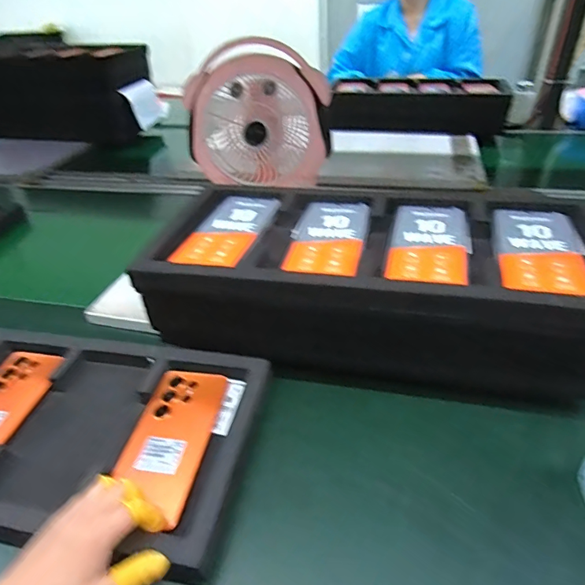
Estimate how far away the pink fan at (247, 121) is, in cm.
78.0
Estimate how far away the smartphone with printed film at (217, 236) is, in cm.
53.5
